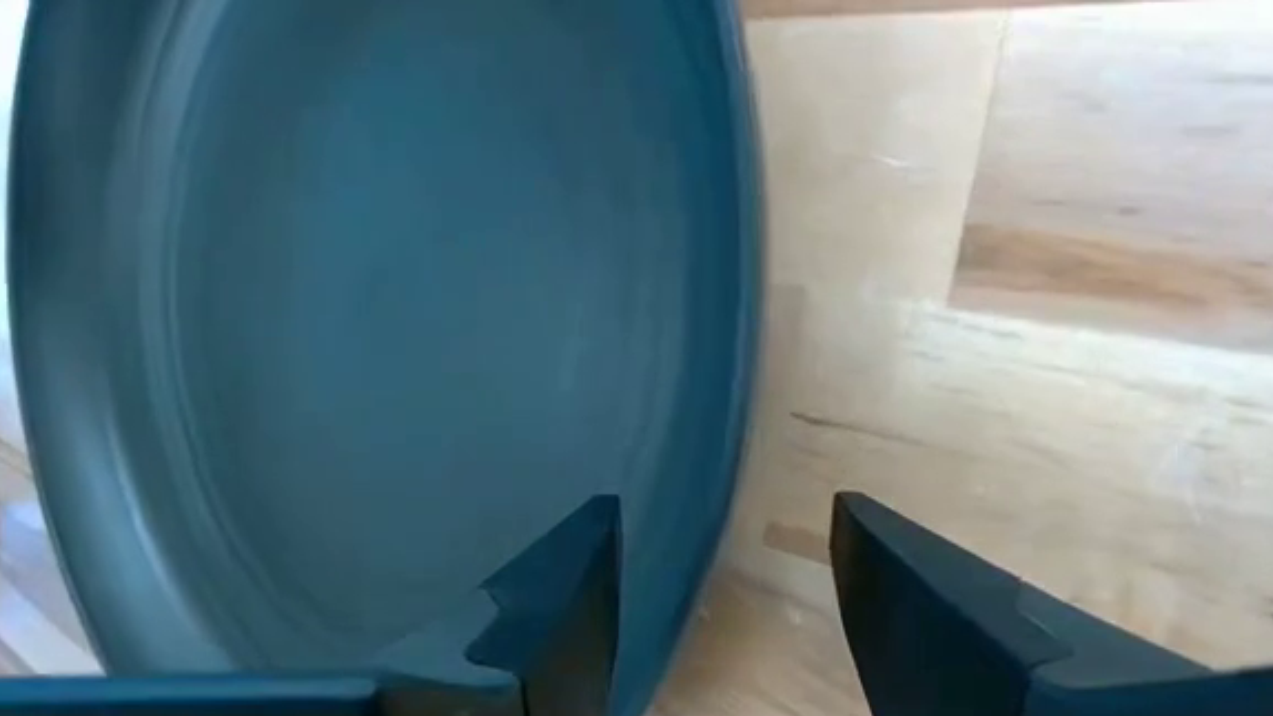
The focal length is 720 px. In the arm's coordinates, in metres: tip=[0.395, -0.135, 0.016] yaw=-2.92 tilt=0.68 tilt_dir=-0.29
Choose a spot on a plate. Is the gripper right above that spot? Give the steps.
Plate: at (384, 222)
Where the gripper would land: (804, 501)
Error right in the picture ≈ -0.111 m
Error up in the picture ≈ 0.061 m
Picture right, in the arm's axes = (cos(yaw), sin(yaw)) = (cos(-2.92), sin(-2.92)) = (-0.976, -0.220)
Picture up, in the arm's axes = (-sin(yaw), cos(yaw)) = (0.220, -0.976)
Move = error right × picture right + error up × picture up = -0.111 × (-0.976, -0.220) + 0.061 × (0.220, -0.976) = (0.122, -0.035) m
Goal = tip + move = (0.395, -0.135) + (0.122, -0.035) = (0.517, -0.170) m
Length of the move = √(0.122² + (-0.035)²) = 0.127 m
Lined up (within 0.02 m)? 0.127 ≥ 0.02, so no
